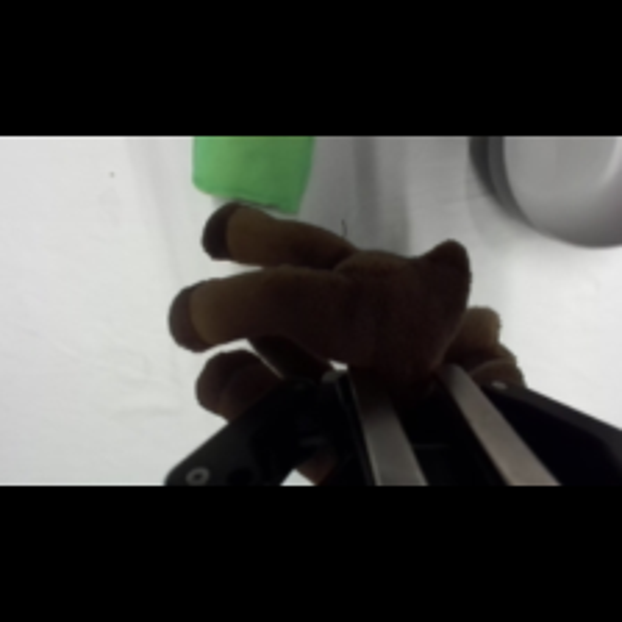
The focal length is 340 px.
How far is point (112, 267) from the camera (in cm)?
31.6
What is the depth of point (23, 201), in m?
0.30
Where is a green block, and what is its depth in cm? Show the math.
Position in the image: (267, 170)
Edges: (195, 174), (309, 174)
Apparent size = 309 − 195 = 114 px
True size ≈ 9.4 cm
Distance from the camera = focal length × true size ÷ apparent size = 340 × 9.4 ÷ 114 = 28.0 cm
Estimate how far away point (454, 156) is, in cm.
29.7
